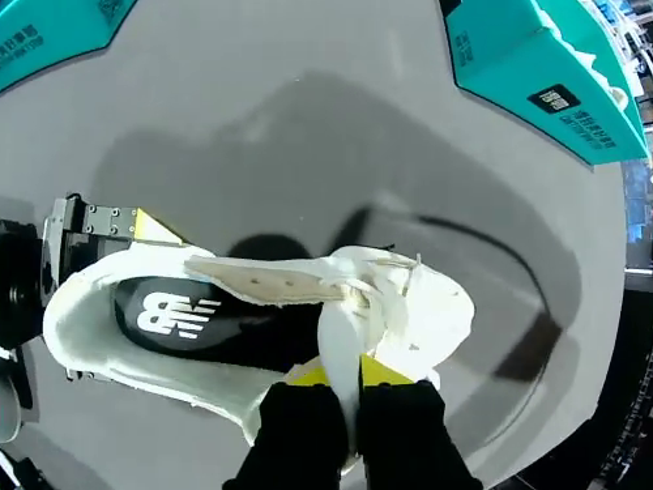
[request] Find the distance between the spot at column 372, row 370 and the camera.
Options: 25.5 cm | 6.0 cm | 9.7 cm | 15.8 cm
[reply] 9.7 cm
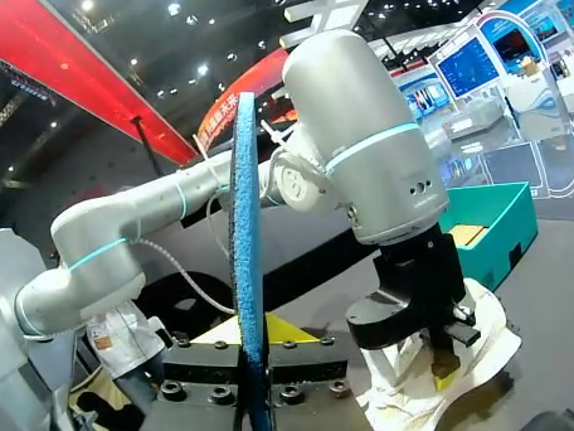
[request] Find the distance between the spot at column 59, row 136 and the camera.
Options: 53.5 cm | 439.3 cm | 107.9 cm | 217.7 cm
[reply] 439.3 cm
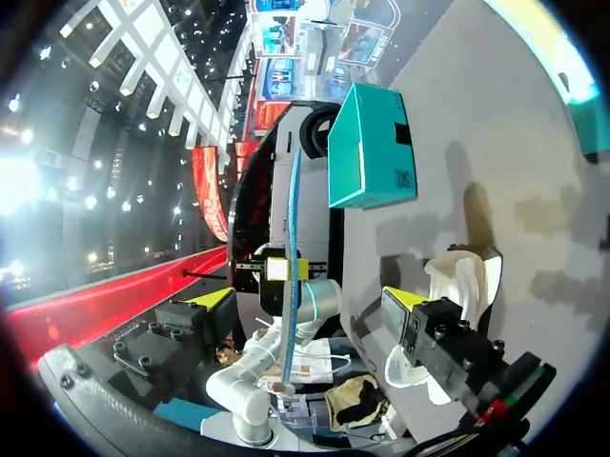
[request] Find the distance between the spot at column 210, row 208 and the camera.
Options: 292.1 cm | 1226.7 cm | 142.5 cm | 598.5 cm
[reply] 598.5 cm
